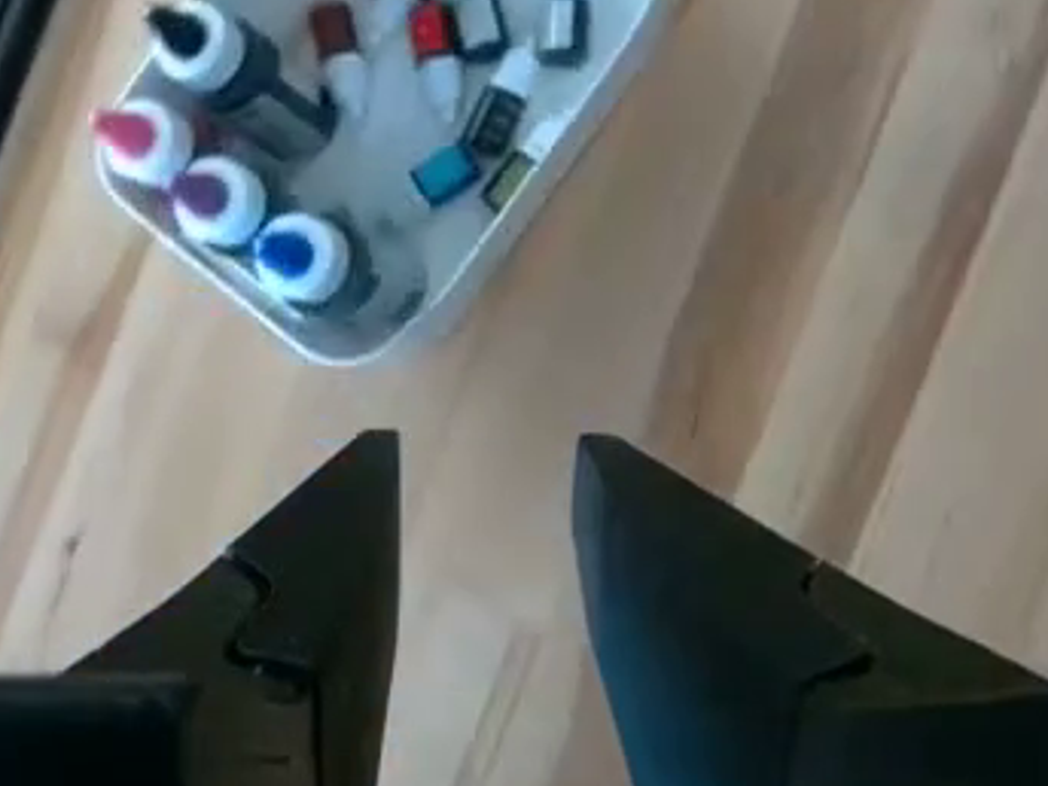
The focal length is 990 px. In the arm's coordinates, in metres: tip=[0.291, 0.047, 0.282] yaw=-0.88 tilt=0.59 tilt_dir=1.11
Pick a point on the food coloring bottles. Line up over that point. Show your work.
Food coloring bottles: at (300, 153)
Going straight down, the gripper lands at: (637, 494)
Error right in the image ≈ -0.130 m
Error up in the image ≈ 0.140 m
Image right, in the arm's axes = (cos(yaw), sin(yaw)) = (cos(-0.88), sin(-0.88)) = (0.637, -0.771)
Image up, in the arm's axes = (-sin(yaw), cos(yaw)) = (0.771, 0.637)
Move = error right × image right + error up × image up = -0.130 × (0.637, -0.771) + 0.140 × (0.771, 0.637) = (0.025, 0.189) m
New position = tip + move = (0.291, 0.047) + (0.025, 0.189) = (0.316, 0.236) m
Length of the move = √(0.025² + 0.189²) = 0.191 m
Lined up to begin with (within 0.02 m)? 0.191 ≥ 0.02, so no
